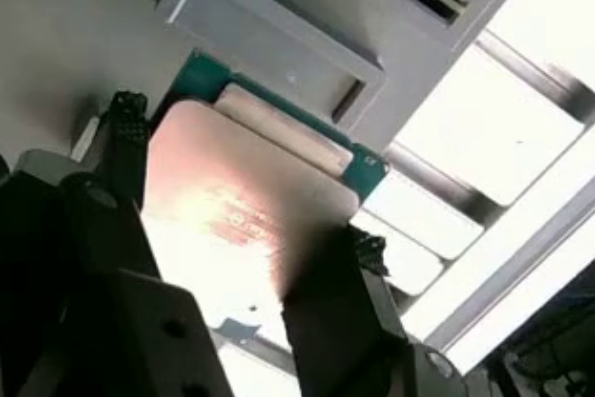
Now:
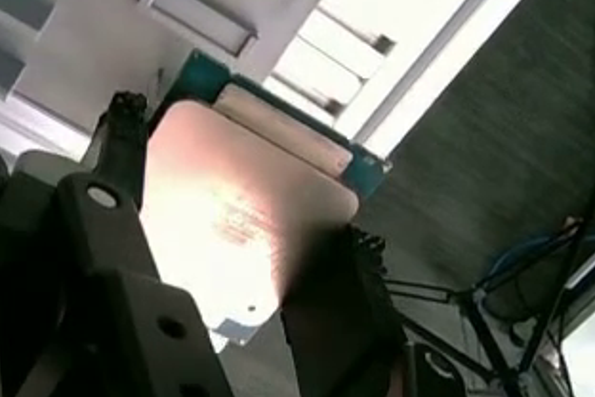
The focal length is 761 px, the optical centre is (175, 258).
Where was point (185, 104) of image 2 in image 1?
moved
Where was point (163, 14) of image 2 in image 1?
hidden
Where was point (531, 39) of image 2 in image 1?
hidden
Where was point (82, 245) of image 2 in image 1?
on the gripper
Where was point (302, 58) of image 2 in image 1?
hidden
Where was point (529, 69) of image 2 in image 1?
hidden
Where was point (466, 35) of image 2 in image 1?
out of view
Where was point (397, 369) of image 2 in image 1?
on the gripper
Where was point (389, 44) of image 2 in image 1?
[493, 207]
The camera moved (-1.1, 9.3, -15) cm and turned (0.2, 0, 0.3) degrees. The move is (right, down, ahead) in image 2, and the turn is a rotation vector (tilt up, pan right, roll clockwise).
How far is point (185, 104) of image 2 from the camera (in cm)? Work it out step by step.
In image 1: it moved, so can't triangulate
Depth by eye ≈ 13.4 cm
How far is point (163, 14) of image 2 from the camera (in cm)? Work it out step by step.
In image 1: hidden, so can't triangulate
Depth by eye ≈ 35.5 cm
